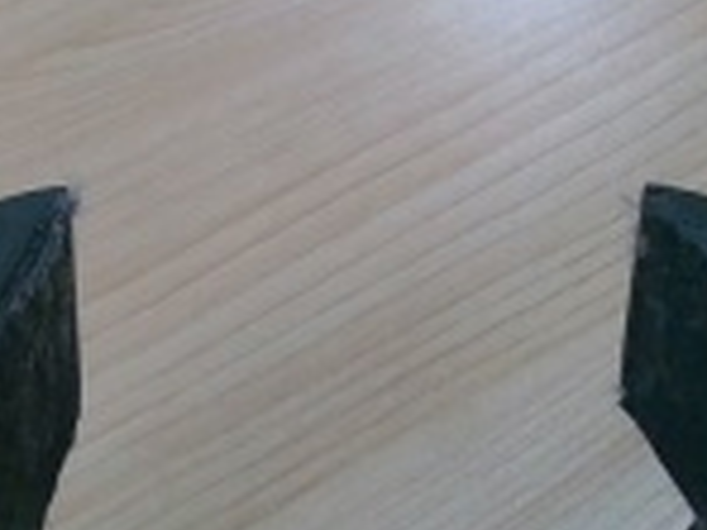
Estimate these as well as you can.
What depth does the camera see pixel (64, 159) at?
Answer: 28.3 centimeters
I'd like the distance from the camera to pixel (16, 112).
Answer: 30.2 centimeters
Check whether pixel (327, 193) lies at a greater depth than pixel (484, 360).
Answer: yes
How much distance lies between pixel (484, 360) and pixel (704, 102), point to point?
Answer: 8.9 centimeters
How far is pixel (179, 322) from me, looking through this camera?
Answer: 24.0 centimeters
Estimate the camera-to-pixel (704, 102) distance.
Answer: 25.5 centimeters
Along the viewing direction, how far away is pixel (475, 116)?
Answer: 26.6 centimeters
